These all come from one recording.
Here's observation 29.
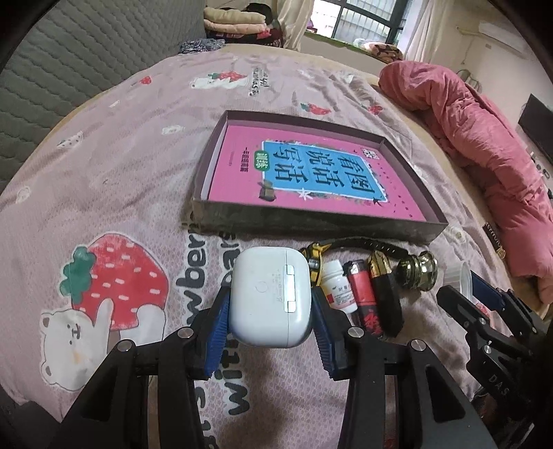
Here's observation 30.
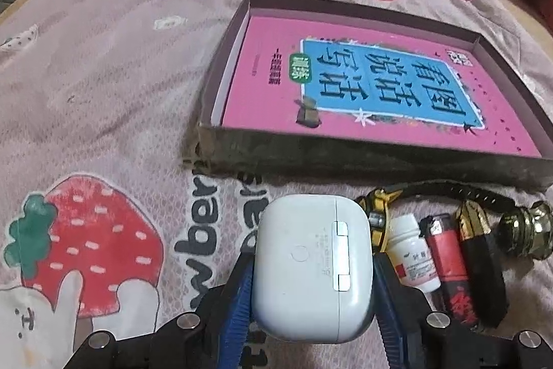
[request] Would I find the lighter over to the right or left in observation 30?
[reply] Right
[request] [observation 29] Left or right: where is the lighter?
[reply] Right
